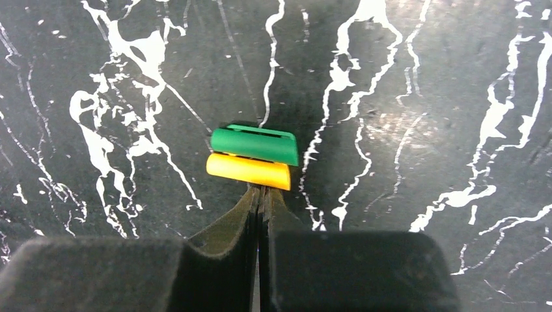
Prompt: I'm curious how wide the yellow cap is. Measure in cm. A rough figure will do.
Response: 1 centimeter

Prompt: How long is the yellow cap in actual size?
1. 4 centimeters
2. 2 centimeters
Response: 1

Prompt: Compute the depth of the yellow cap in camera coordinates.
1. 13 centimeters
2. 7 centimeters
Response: 1

